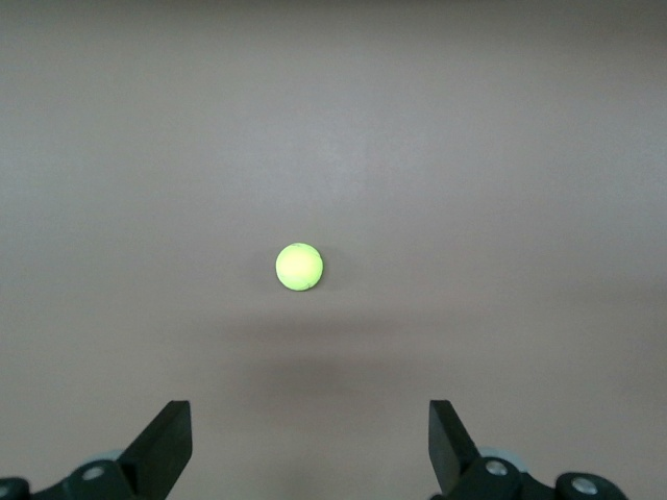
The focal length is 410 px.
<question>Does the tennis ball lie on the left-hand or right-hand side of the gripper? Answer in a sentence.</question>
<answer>To grasp the tennis ball, the jaws have to slide left.</answer>
